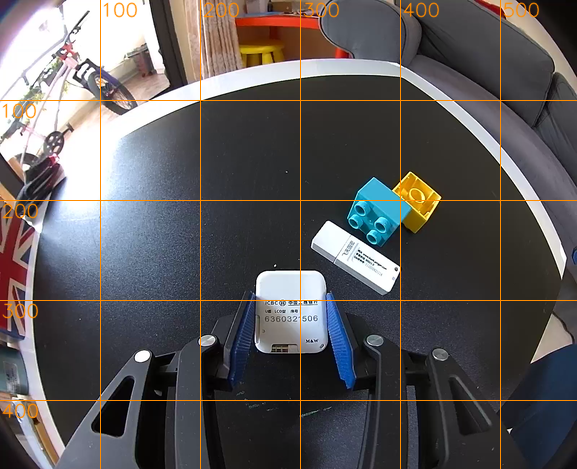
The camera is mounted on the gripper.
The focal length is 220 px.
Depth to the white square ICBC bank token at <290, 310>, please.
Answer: 11.6 centimeters.
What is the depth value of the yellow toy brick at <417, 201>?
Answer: 13.3 centimeters.
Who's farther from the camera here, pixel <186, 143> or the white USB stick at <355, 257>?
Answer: Pixel <186, 143>.
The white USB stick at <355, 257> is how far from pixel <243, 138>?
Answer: 15.0 centimeters.
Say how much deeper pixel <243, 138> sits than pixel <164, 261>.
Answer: 5.3 centimeters.
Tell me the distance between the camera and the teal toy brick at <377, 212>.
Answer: 12.2 centimeters.
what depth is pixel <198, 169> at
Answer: 17.5 centimeters.
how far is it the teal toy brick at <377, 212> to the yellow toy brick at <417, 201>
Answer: 4.0 centimeters.
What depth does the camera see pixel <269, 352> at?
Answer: 10.8 centimeters.
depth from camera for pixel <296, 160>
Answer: 17.7 centimeters.
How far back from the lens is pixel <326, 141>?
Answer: 18.9 centimeters.
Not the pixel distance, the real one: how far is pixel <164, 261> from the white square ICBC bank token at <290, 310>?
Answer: 9.5 centimeters.
